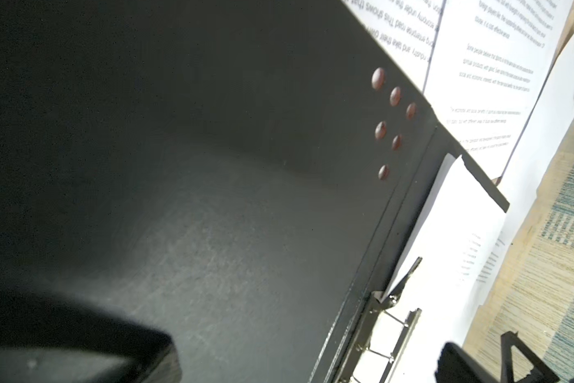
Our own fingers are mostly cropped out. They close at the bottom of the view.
Centering the claw on the sheet @ (x=509, y=1) means moving it 0.11 meters right and 0.11 meters up.
Only counting the approach direction, the sheet @ (x=509, y=1) is forward of the fingertip plane by 0.12 meters.
